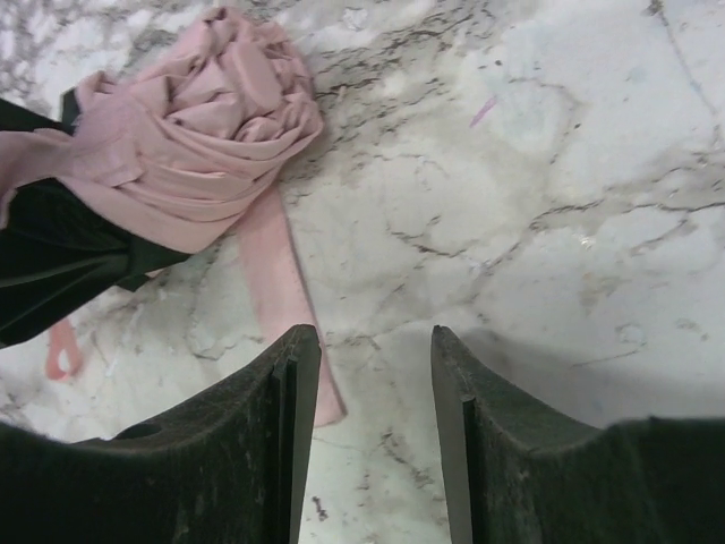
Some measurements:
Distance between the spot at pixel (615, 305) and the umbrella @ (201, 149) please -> Approx. 0.128 metres
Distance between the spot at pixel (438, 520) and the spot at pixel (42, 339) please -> Approx. 0.304 metres
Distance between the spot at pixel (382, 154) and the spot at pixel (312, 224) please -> Approx. 0.040 metres
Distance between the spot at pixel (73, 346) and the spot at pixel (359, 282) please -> Approx. 0.229 metres
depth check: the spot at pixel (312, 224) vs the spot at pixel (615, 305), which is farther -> The spot at pixel (312, 224)
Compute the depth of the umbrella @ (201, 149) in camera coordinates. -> Approx. 0.154 metres
